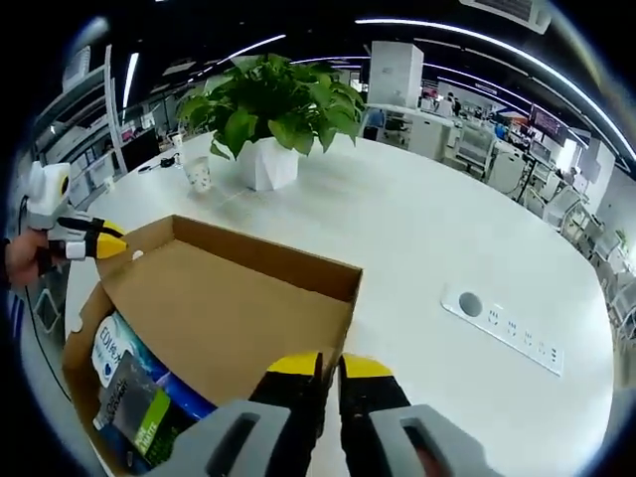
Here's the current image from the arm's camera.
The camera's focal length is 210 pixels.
Say how far the socket strip at pixel (503,318) is from the white table at pixel (427,238).
(A) 0.093 m
(B) 0.192 m
-> B
Camera-to-white table at pixel (427,238) range?
(A) 0.607 m
(B) 0.342 m
-> B
What distance separates the surface at (324,238) from the surface at (382,86)?
(A) 8.971 m
(B) 5.302 m
-> B
How far from the camera would you say the surface at (315,349) is?
(A) 0.078 m
(B) 0.605 m
(C) 0.155 m
(D) 0.306 m
-> C
Depth of the socket strip at pixel (503,318) from the viewer?
(A) 0.943 m
(B) 0.585 m
(C) 0.363 m
(D) 0.225 m
-> D
How much distance separates the camera from the surface at (382,86)?
(A) 1.678 m
(B) 3.639 m
-> B
How much more distant from the viewpoint is the surface at (448,205) than the surface at (355,132)?
(A) 0.021 m
(B) 0.010 m
(C) 0.089 m
(D) 0.044 m
-> C
What's the camera's distance to the surface at (418,120)?
(A) 4.419 m
(B) 2.193 m
-> B
